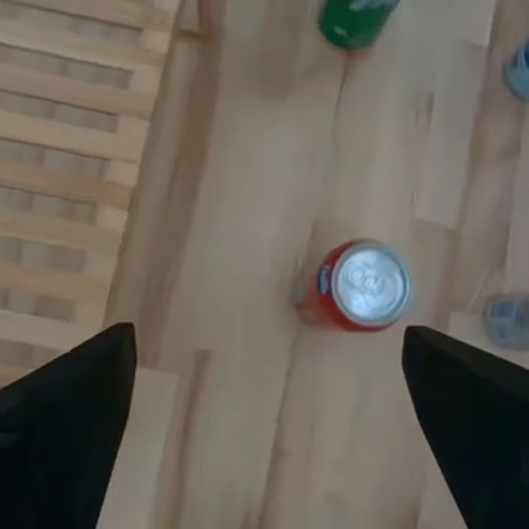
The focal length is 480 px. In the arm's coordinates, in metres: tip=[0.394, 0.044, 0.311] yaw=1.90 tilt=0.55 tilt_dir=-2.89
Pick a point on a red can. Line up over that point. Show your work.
Red can: pixel (354, 287)
Going straight down, the gripper lands at: (235, 362)
Error right in the picture ≈ 0.073 m
Error up in the picture ≈ 0.048 m
Picture right, in the arm's axes = (cos(yaw), sin(yaw)) = (cos(1.90), sin(1.90)) = (-0.323, 0.946)
Picture up, in the arm's axes = (-sin(yaw), cos(yaw)) = (-0.946, -0.323)
Move = error right × picture right + error up × picture up = 0.073 × (-0.323, 0.946) + 0.048 × (-0.946, -0.323) = (-0.069, 0.054) m
Goal = tip + move = (0.394, 0.044) + (-0.069, 0.054) = (0.325, 0.098) m
Length of the move = √((-0.069)² + 0.054²) = 0.088 m
Lined up before the move (within 0.02 m)? 0.088 ≥ 0.02, so no
